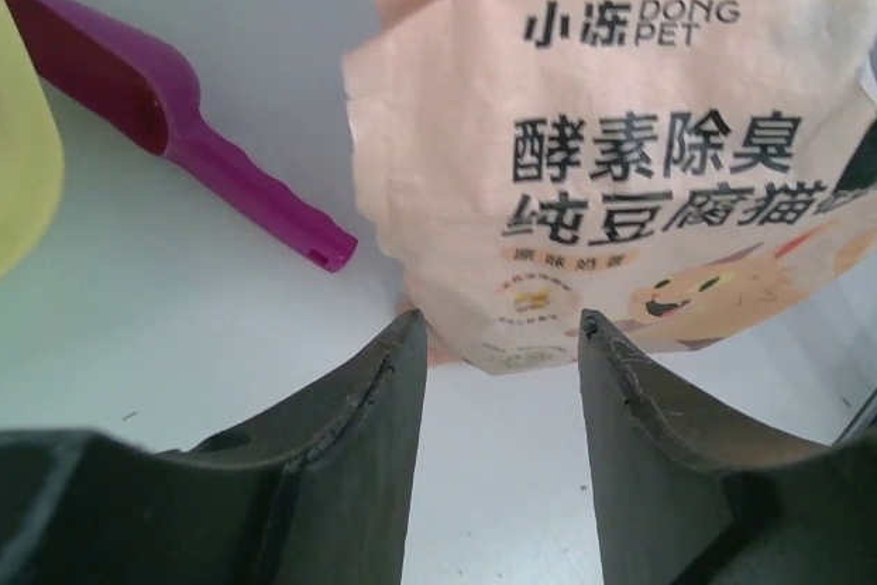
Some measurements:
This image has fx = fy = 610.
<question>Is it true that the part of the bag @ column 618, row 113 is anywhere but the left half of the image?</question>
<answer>Yes</answer>
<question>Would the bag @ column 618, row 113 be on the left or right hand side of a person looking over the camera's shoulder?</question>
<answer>Right</answer>
